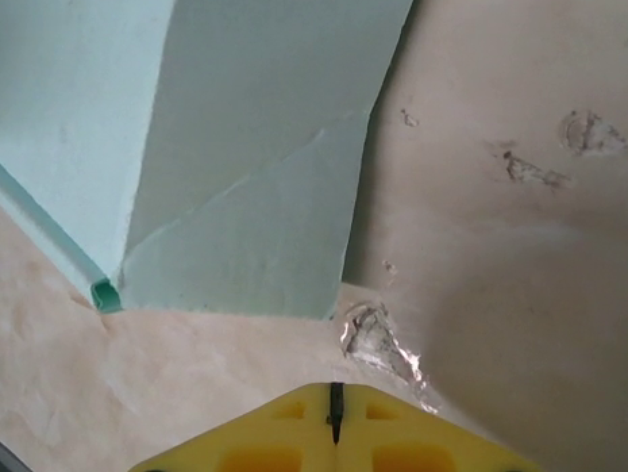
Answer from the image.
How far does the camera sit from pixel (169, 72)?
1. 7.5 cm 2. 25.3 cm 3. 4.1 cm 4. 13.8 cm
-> 1.
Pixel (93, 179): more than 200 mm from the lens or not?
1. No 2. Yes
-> 1.
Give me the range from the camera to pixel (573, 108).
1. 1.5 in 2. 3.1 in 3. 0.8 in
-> 2.
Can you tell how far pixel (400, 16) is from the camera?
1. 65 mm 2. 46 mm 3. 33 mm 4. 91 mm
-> 4.
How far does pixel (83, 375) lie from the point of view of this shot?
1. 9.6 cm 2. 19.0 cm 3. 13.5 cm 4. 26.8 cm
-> 2.
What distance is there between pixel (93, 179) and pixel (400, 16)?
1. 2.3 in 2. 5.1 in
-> 1.
